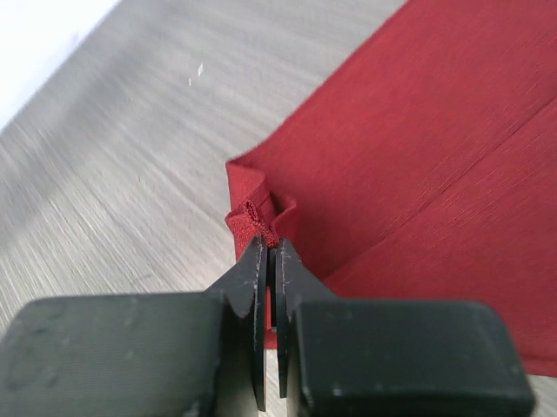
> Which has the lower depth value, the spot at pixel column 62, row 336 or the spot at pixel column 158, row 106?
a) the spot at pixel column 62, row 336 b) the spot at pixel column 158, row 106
a
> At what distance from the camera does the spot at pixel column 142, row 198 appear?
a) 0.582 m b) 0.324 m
b
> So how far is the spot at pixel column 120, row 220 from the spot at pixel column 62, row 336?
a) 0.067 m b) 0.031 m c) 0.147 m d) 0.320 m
d
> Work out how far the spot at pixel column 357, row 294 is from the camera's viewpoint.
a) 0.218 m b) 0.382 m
a
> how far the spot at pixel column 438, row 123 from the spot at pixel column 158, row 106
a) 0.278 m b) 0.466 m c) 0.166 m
a
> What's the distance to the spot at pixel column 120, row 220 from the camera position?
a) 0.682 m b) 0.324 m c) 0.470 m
b
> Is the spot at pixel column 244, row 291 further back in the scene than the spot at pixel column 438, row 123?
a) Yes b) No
b
